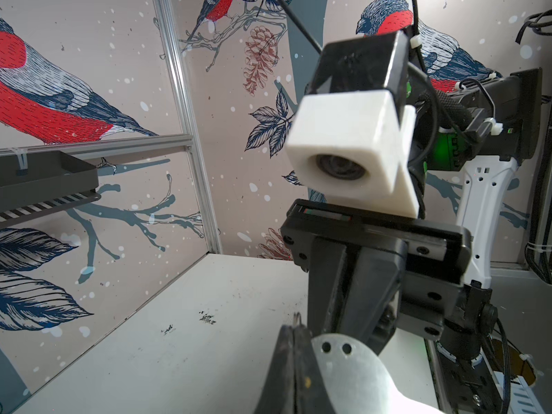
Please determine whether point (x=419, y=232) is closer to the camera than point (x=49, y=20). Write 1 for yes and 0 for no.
1
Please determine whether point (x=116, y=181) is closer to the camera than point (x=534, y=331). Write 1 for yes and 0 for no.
0
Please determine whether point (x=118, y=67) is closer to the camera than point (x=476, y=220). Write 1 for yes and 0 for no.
0
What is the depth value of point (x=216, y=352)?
Approximately 51 cm
